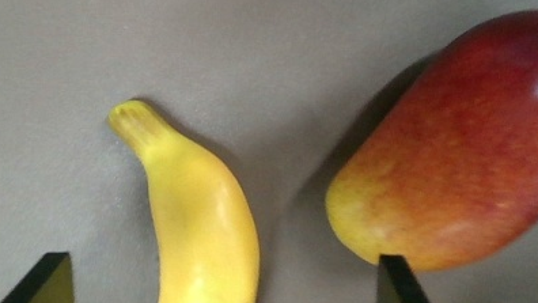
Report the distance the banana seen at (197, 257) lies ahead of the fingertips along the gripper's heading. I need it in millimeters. Around 32 millimeters.
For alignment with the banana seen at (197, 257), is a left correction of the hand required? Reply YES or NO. YES.
